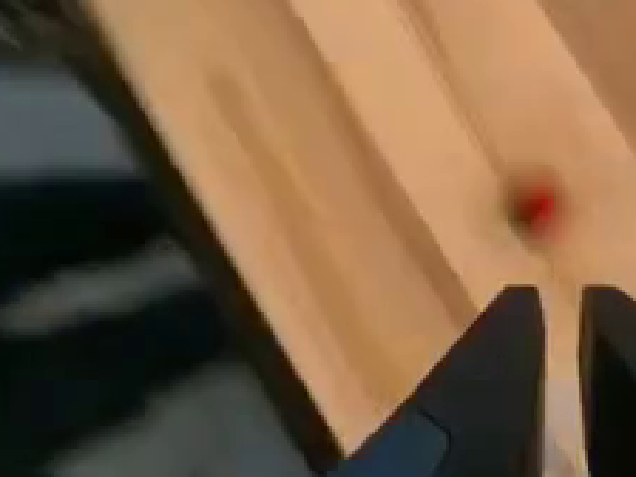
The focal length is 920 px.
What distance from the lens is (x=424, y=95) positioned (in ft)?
1.145

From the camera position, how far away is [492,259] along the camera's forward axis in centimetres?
34.8

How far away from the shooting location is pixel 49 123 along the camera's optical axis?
4.603 ft

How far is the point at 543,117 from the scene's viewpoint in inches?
12.71

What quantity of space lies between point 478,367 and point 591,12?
25.3cm

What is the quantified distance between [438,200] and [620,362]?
27.6cm

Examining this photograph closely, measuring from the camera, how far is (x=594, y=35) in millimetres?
305

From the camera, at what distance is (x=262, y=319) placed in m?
0.423

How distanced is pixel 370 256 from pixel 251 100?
0.275 ft

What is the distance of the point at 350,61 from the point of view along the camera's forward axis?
364 mm

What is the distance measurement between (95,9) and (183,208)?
0.329 feet

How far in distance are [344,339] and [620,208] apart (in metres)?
0.136

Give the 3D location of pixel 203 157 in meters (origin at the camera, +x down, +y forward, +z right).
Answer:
(-0.036, 0.418, -0.049)

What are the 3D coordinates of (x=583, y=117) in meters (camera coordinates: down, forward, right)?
(-0.043, 0.314, 0.094)

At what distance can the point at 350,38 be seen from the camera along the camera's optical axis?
0.362m

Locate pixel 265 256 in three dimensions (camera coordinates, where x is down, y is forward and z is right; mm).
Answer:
(7, 411, -21)

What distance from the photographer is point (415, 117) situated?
353 millimetres
